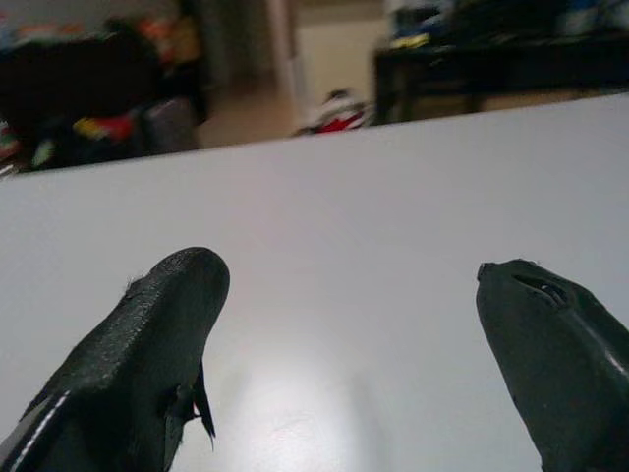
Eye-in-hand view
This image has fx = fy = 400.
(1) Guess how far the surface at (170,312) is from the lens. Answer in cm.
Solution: About 7.3 centimeters.
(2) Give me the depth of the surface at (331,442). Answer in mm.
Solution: About 197 millimeters.
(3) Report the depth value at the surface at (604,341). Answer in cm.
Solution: About 6.4 centimeters.
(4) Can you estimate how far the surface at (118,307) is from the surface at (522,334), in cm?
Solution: About 8.0 centimeters.
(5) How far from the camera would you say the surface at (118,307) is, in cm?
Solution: About 7.3 centimeters.
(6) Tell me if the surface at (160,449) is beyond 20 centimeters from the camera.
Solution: No.
